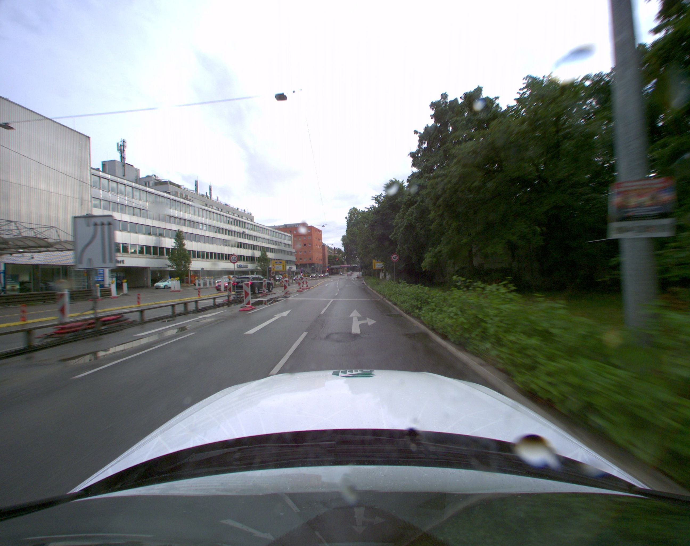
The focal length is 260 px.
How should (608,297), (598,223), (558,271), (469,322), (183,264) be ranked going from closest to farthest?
1. (469,322)
2. (608,297)
3. (558,271)
4. (598,223)
5. (183,264)

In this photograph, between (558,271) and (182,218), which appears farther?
(182,218)

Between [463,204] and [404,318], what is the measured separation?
16.1ft

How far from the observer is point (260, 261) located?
75.4 meters

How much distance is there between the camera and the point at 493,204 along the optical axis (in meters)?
9.07

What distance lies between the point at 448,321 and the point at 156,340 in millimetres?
6923

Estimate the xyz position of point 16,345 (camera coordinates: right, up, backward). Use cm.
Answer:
(-847, -186, -655)

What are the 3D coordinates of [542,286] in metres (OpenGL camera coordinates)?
(10.29, -0.78, -13.79)

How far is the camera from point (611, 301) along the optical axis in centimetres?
748

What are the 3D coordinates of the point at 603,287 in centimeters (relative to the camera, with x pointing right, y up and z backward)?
(992, -62, -1009)

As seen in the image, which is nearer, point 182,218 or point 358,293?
point 358,293

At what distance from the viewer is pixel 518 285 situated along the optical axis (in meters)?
14.9

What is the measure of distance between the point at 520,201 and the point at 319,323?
822 cm

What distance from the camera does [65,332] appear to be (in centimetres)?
744

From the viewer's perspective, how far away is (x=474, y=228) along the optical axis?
28.4 feet

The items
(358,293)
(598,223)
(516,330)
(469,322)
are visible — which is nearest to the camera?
(516,330)

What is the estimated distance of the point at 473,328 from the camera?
505 centimetres

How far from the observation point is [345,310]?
11.3 meters

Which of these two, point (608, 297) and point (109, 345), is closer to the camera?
point (109, 345)

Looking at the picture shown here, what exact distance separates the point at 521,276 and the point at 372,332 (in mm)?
12308

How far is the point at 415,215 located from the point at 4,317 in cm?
2048

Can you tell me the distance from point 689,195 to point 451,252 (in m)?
5.39

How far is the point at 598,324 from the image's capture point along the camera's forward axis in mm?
2762
